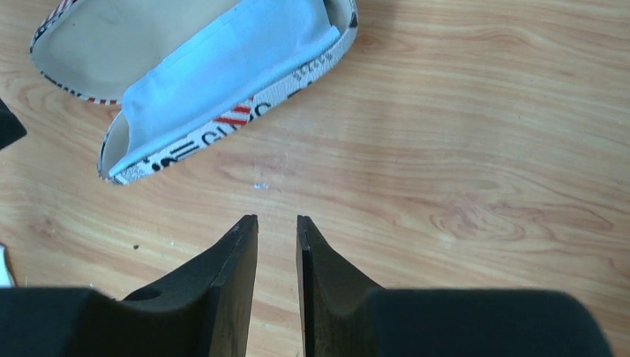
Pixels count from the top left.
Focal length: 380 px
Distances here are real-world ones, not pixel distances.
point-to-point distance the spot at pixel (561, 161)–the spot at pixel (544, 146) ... 1 cm
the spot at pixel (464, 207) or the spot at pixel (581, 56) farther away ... The spot at pixel (464, 207)
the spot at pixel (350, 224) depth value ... 22 cm
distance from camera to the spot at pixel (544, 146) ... 19 cm
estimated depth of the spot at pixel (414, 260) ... 22 cm
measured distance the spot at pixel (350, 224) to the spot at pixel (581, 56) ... 14 cm
